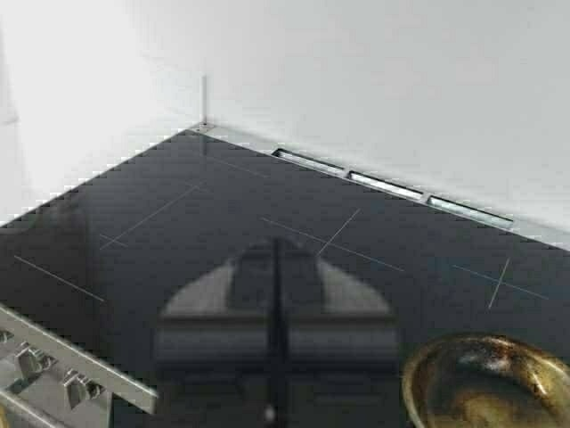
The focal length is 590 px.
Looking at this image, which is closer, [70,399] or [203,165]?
[70,399]

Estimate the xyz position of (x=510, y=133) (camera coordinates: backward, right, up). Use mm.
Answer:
(-889, 335, 149)

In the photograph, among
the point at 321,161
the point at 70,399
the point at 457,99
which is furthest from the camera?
the point at 321,161

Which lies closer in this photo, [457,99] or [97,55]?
[457,99]

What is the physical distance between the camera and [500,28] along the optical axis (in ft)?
2.708

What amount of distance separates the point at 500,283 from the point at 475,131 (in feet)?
0.817

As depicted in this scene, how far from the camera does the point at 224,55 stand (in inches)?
40.37

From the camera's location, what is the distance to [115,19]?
1.080 m

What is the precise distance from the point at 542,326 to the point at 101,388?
1.760ft

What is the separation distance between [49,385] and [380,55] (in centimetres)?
65.6

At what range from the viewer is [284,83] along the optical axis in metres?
1.005

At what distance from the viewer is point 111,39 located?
1.105m

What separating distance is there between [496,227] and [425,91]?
238 millimetres

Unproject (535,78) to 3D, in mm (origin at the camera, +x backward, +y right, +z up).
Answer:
(-837, 350, 218)

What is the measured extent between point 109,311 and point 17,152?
1.455 ft

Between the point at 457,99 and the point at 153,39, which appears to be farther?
the point at 153,39

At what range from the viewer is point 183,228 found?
828mm

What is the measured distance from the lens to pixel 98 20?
43.22 inches

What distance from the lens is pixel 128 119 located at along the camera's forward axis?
3.861 feet

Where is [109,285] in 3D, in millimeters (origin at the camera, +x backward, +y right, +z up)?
(-719, -213, -63)

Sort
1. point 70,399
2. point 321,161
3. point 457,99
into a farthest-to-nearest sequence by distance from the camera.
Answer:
point 321,161
point 457,99
point 70,399

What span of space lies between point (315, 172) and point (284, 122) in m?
0.113

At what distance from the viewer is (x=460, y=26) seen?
84.5 cm
